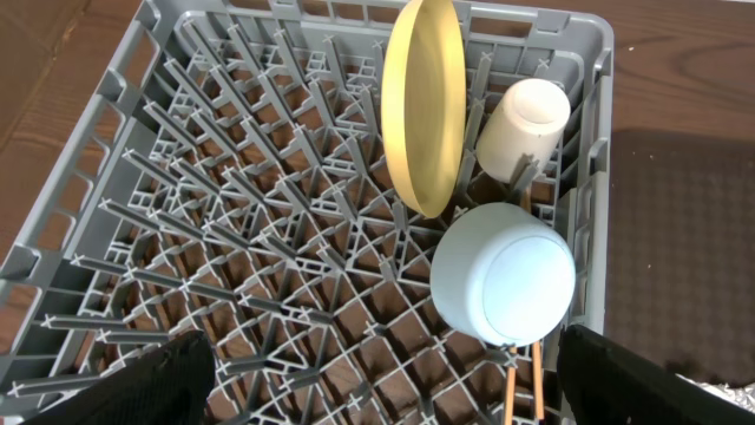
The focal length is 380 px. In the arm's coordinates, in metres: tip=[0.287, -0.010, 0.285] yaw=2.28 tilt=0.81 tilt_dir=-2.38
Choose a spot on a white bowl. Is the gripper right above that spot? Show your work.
White bowl: pixel (501, 270)
Spot straight below the gripper: (395, 351)
Gap right in the picture ≈ 0.079 m
Gap up in the picture ≈ 0.056 m
Picture right, in the arm's axes = (cos(yaw), sin(yaw)) = (cos(2.28), sin(2.28)) = (-0.651, 0.759)
Picture up, in the arm's axes = (-sin(yaw), cos(yaw)) = (-0.759, -0.651)
Move = gap right × picture right + gap up × picture up = 0.079 × (-0.651, 0.759) + 0.056 × (-0.759, -0.651) = (-0.094, 0.024) m
New position = tip + move = (0.287, -0.010) + (-0.094, 0.024) = (0.193, 0.014) m
Distance to move = √((-0.094)² + 0.024²) = 0.097 m
Lined up (within 0.02 m)? 0.097 ≥ 0.02, so no
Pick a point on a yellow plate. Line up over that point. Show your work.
Yellow plate: pixel (422, 108)
Spot straight below the gripper: (395, 351)
Gap right in the picture ≈ 0.028 m
Gap up in the picture ≈ 0.213 m
Picture right, in the arm's axes = (cos(yaw), sin(yaw)) = (cos(2.28), sin(2.28)) = (-0.651, 0.759)
Picture up, in the arm's axes = (-sin(yaw), cos(yaw)) = (-0.759, -0.651)
Move = gap right × picture right + gap up × picture up = 0.028 × (-0.651, 0.759) + 0.213 × (-0.759, -0.651) = (-0.180, -0.117) m
New position = tip + move = (0.287, -0.010) + (-0.180, -0.117) = (0.107, -0.127) m
Distance to move = √((-0.180)² + (-0.117)²) = 0.215 m
Lined up before moving (within 0.02 m)? 0.215 ≥ 0.02, so no
